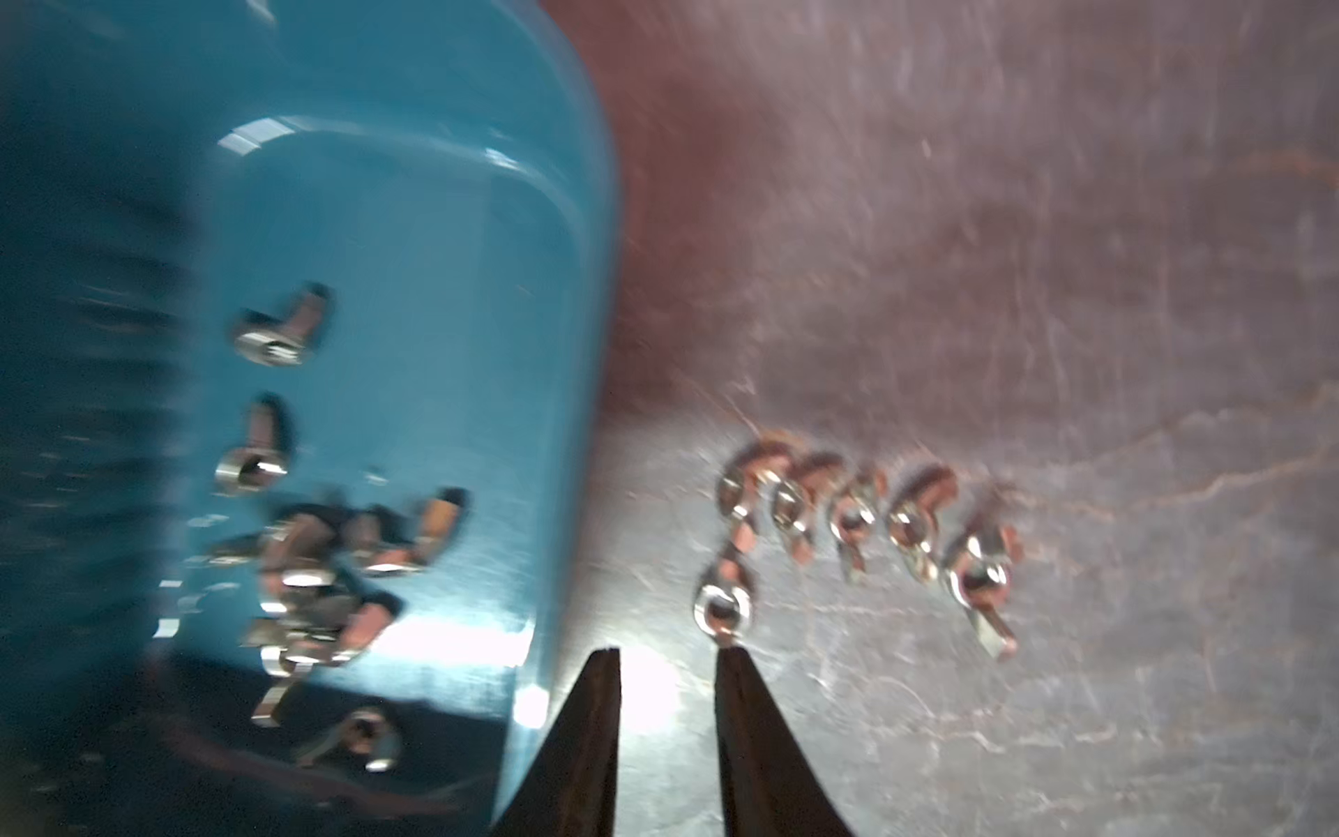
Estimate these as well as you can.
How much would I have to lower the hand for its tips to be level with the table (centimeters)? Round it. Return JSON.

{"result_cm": 7}

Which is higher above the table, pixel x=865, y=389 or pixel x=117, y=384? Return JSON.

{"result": "pixel x=117, y=384"}

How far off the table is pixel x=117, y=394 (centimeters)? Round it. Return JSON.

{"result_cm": 2}

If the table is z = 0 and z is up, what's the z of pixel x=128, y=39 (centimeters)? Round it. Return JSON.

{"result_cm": 4}

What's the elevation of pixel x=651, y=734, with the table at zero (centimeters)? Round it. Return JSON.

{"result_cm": 0}

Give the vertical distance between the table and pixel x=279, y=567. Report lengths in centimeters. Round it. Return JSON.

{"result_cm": 2}

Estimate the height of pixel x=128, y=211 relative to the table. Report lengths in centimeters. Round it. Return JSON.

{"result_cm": 2}

